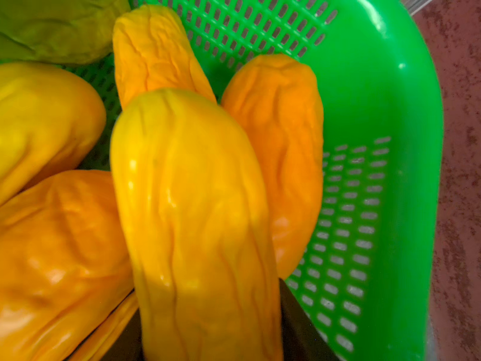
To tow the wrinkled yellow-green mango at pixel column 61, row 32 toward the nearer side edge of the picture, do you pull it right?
no
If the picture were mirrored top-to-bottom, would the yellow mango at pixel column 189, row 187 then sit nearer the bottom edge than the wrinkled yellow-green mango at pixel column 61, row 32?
no
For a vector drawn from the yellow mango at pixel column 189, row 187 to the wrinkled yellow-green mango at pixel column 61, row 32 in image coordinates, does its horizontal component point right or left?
left
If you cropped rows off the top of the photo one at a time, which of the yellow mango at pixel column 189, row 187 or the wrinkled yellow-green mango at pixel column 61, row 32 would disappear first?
the wrinkled yellow-green mango
